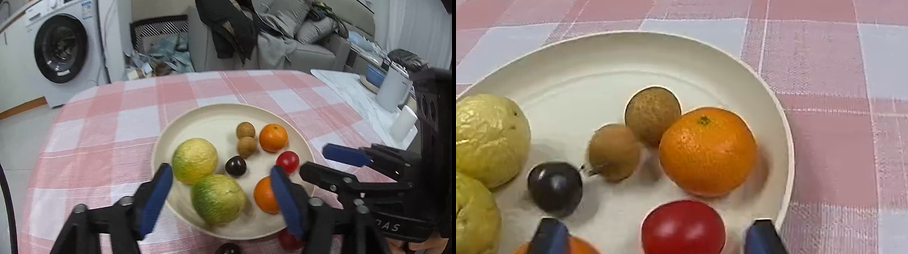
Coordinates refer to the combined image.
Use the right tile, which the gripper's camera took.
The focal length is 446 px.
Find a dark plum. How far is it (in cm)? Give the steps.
Pixel: (554, 189)
Opposite edges: (527, 189), (583, 189)
Apparent size = 583 - 527 = 56 px
True size ~ 2.5 cm
Depth = focal length * true size / apparent size = 446 * 2.5 / 56 = 19.9 cm
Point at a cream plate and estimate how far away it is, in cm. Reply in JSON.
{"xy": [773, 122], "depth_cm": 19.1}
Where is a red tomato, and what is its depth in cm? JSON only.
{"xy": [681, 234], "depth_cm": 15.5}
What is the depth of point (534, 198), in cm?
19.2
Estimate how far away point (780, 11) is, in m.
0.295
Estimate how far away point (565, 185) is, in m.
0.192
